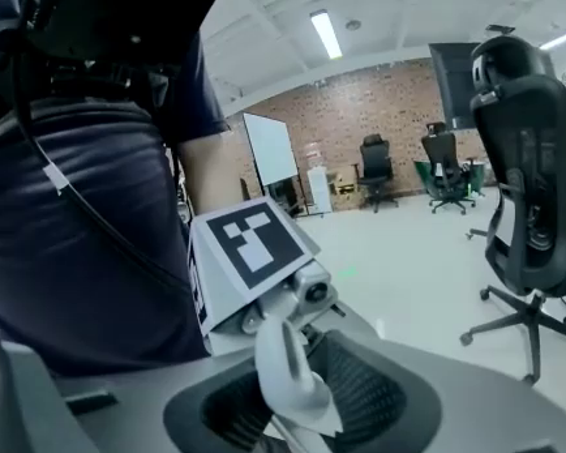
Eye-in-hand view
What is the distance between the camera and point 343,188? Roughly is fine.
about 3.5 meters
Given 1.4 meters, is point 410,217 nearer the camera than that? Return a boolean.
false
If you measured straight from point 450,76 to point 343,188 with a ruler, what would you get? Roughly is fine.
about 2.6 meters
Tell me whether point 365,103 is closer to the camera than point 450,76. Return a boolean.
false
what depth is point 325,56 at
Roughly is fine.
about 3.0 meters
Give me the range from the camera to point 376,144. Roughly is fine.
about 3.0 meters
Give me the range from the camera to point 261,65. Roughly is fine.
about 3.1 meters
